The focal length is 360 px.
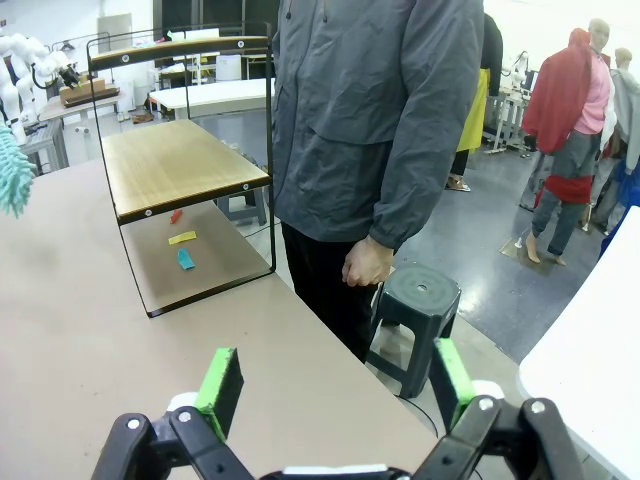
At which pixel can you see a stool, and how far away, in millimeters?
(421, 290), 1250 millimeters

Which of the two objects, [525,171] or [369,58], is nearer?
[369,58]

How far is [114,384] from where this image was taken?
1.190 feet

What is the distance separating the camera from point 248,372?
0.40m

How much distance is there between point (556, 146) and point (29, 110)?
3751 millimetres

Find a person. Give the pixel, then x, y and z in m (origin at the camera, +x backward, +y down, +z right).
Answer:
(380, 120), at (-0.556, -0.208, 0.097)

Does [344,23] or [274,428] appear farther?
[344,23]

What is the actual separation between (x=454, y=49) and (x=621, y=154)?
2.97 m

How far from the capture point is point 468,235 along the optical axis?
2413 mm

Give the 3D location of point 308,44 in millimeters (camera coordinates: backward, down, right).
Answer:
(-580, -369, -22)

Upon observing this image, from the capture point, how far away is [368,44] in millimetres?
493

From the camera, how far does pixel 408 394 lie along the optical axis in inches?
50.63

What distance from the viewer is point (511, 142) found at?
4.55 m

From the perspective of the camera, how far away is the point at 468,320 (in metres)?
1.72

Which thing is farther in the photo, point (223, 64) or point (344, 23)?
point (223, 64)

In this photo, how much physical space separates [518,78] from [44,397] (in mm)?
5158

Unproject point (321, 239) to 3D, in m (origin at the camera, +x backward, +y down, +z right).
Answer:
(-0.709, -0.017, 0.001)

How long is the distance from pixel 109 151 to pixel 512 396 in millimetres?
1656

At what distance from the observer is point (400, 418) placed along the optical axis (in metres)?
0.36
